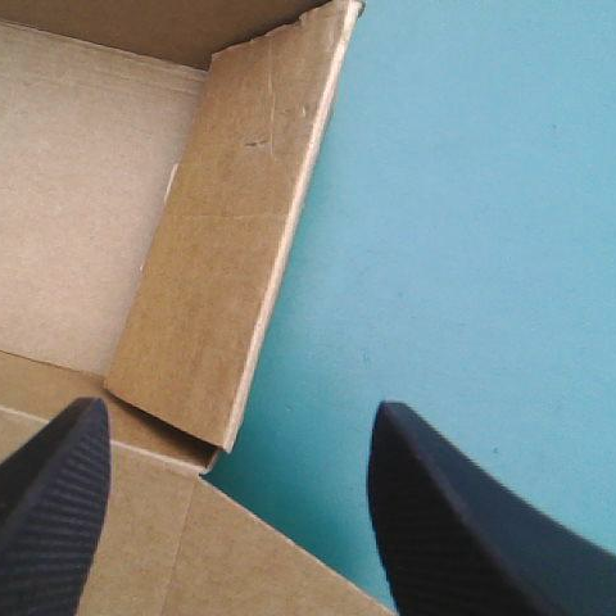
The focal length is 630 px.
Q1. Quick check: fingertips to the box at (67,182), along the approach axis, how far? Measure in millimetres. Use a full sentence.
A1. The forward distance from the fingertips along the tool axis to the box is 239 millimeters.

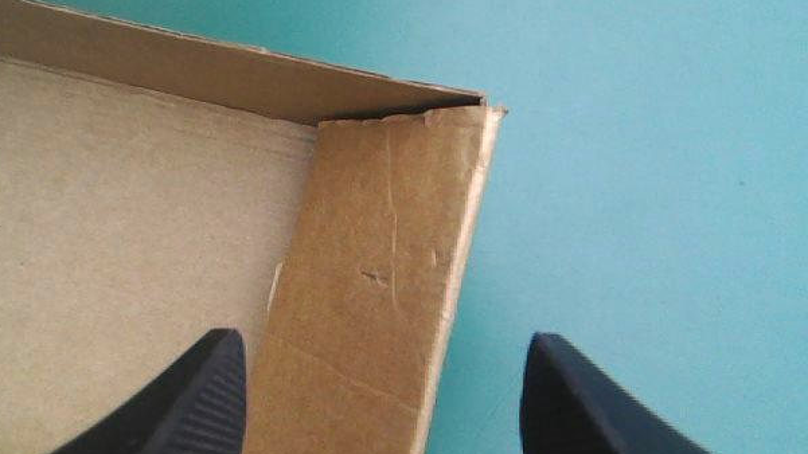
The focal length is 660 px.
Q2. Quick check: fingertips to the box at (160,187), along the approach axis, how far? Measure in millimetres. Use a full sentence.
A2. The forward distance from the fingertips along the tool axis to the box is 177 millimeters.

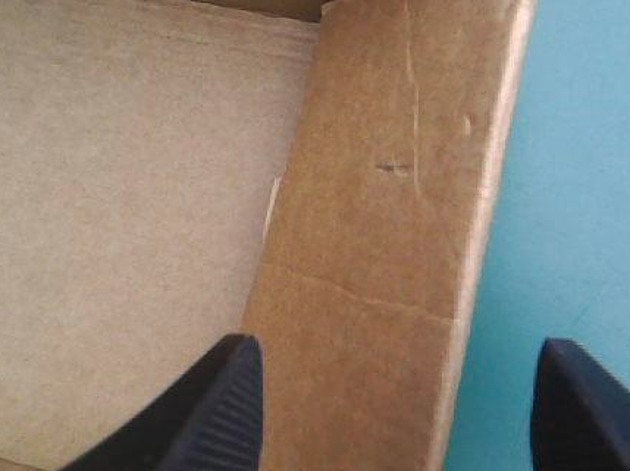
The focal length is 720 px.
Q3. Quick check: fingertips to the box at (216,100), along the approach axis, how far? Measure in millimetres. Use a full sentence.
A3. The forward distance from the fingertips along the tool axis to the box is 160 millimeters.

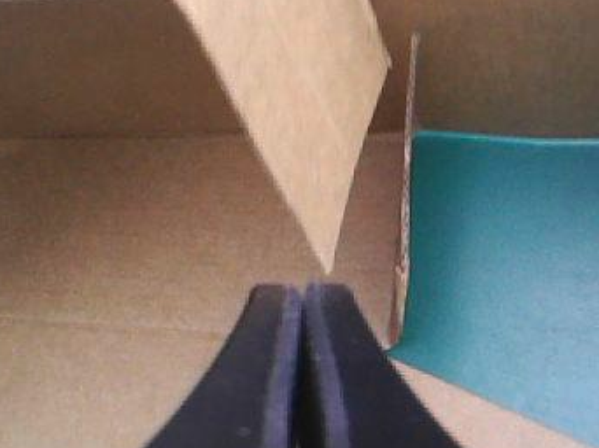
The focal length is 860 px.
Q4. Quick check: fingertips to the box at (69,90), along the approach axis, how far? Measure in millimetres. Use a full sentence.
A4. The forward distance from the fingertips along the tool axis to the box is 278 millimeters.

